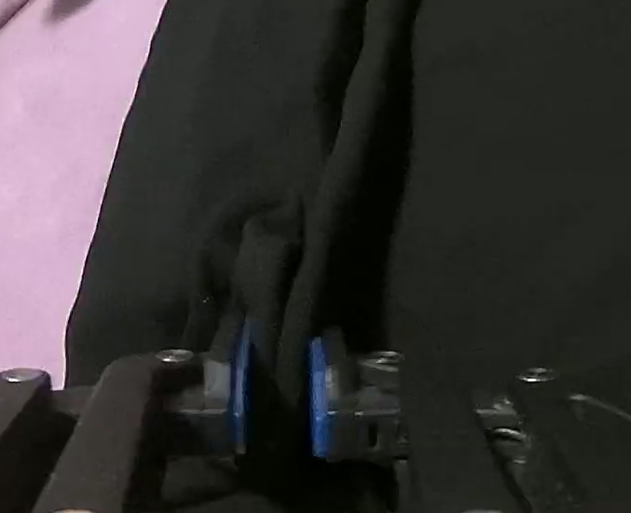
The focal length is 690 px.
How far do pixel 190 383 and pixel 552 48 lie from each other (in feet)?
0.45

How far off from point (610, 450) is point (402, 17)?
16.5 cm

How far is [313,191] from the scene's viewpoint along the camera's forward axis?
16.9 centimetres

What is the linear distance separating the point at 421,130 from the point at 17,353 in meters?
0.21

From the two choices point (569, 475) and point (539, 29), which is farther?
point (539, 29)

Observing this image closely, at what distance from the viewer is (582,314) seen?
13.3cm

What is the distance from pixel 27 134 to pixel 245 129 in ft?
0.90

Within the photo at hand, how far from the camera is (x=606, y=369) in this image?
0.12 metres

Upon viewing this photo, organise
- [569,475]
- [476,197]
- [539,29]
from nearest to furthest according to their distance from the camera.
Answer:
[569,475] → [476,197] → [539,29]

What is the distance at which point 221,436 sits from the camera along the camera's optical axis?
0.10 m

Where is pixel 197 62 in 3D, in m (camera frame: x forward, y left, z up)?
(0.232, 0.041, 0.066)

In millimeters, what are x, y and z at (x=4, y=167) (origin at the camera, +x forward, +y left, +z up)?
(412, 199, 53)

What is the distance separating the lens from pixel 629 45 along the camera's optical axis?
0.537ft

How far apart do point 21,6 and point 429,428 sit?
0.64m

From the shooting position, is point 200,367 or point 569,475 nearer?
point 569,475

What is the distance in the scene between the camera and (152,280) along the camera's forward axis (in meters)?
0.19

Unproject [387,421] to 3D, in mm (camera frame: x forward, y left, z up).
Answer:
(98, -10, -24)

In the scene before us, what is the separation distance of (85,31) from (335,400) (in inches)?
16.70

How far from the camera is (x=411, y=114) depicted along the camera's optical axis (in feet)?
0.61

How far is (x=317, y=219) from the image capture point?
0.533ft

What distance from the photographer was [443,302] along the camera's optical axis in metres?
0.15

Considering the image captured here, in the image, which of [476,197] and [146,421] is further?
[476,197]

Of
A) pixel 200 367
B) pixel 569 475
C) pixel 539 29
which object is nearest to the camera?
pixel 569 475
